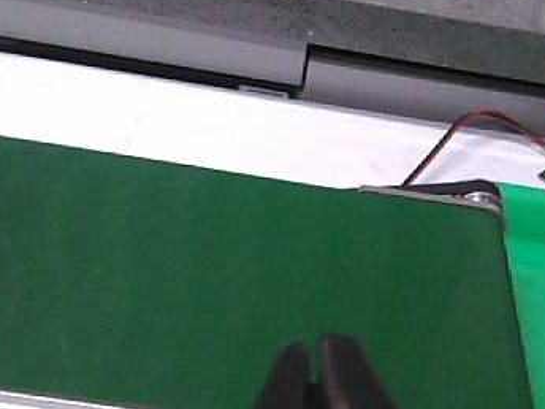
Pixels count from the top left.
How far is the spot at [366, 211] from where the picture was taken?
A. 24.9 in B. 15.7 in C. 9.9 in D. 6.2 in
B. 15.7 in
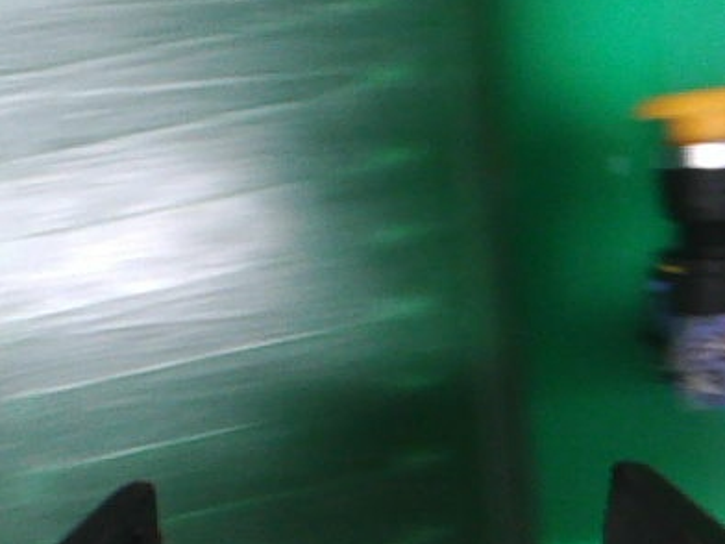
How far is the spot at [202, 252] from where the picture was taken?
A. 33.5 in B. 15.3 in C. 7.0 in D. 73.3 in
C. 7.0 in
